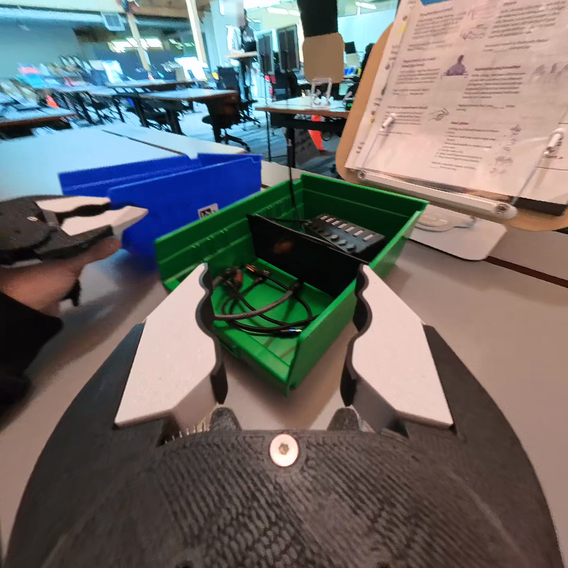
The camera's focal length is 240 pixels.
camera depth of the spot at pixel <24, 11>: 406.1cm.
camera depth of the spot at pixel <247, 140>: 429.6cm.
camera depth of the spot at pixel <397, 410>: 6.1cm.
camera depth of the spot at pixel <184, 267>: 30.8cm.
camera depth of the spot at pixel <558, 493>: 17.6cm.
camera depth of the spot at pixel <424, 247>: 41.7cm.
